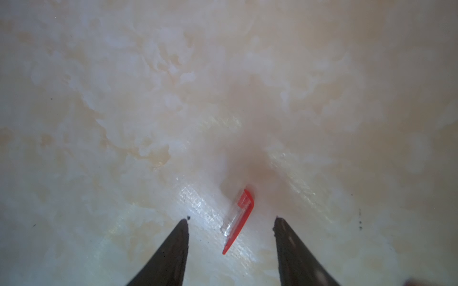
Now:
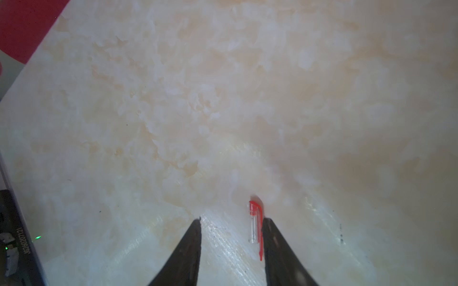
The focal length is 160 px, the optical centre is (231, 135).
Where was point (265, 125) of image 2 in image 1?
[262, 88]
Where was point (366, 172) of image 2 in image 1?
[394, 144]
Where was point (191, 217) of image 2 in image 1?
[167, 220]
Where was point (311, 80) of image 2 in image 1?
[327, 17]
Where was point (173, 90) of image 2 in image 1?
[118, 40]
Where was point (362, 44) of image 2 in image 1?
out of view
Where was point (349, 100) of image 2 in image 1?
[378, 46]
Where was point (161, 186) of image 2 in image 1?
[120, 183]
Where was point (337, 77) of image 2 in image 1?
[363, 11]
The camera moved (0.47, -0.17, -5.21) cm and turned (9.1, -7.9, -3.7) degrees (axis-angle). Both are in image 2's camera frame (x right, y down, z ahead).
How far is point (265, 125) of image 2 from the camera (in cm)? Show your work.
In image 1: (262, 88)
Lens distortion: small
With the camera's turn undone = (262, 88) rotated by (-9.1, 7.9, 3.7) degrees = (286, 116)
Parallax in x = 286 - 265 = 21 px
Pixels from centre = 286 - 231 = 55 px
Depth = (focal length * move right - pixels from centre * move ahead) / parallax = (160 * 0.47 - 55 * (-5.21)) / 21 = (75.2 - (-286.55)) / 21 = 361.75 / 21 = 17.2 cm
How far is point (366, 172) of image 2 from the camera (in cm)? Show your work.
In image 1: (394, 144)
Lens distortion: small
With the camera's turn undone = (394, 144) rotated by (-9.1, 7.9, 3.7) degrees = (451, 188)
Parallax in x = 451 - 366 = 85 px
Pixels from centre = 451 - 231 = 220 px
Depth = (focal length * move right - pixels from centre * move ahead) / parallax = (160 * 0.47 - 220 * (-5.21)) / 85 = (75.2 - (-1146.2)) / 85 = 1221.4 / 85 = 14.4 cm
